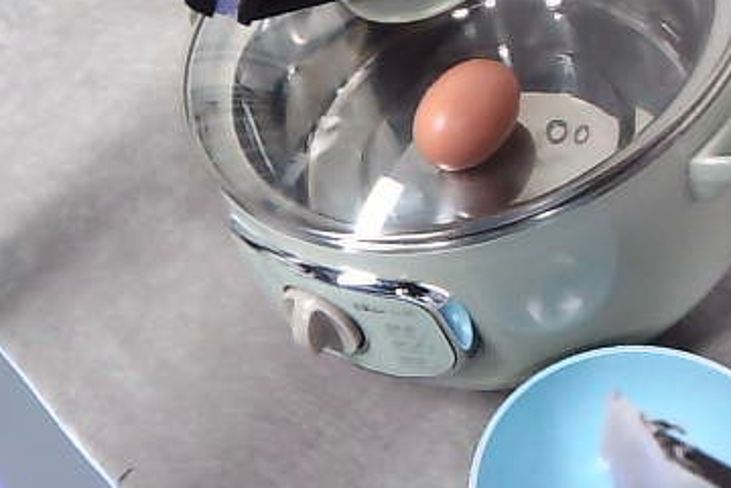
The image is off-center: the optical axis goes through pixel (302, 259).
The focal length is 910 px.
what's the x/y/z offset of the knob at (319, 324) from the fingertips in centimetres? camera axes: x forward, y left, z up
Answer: (24.1, -0.7, -0.1)
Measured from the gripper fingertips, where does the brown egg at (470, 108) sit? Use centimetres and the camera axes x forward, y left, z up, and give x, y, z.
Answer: (28.1, -7.6, 9.4)
